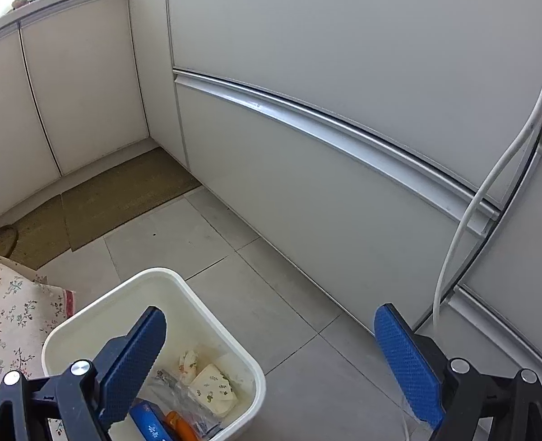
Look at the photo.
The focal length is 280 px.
Say whether pixel (194,129) sits closer to the lens than pixel (331,8) does. Yes or no?
No.
Give me the range from the camera to pixel (50,233). Answer in centimetres.
74.1
How far away from the viewer does pixel (352,196) sit in centimetres?
35.3
distance camera pixel (359,361)
Answer in centimetres.
48.8
What is the distance between pixel (379,421) and pixel (331,8), measured point to point in centimetres?
64.7
Please determine whether pixel (379,421) is closer to the camera than pixel (153,339). Yes or no?
No.
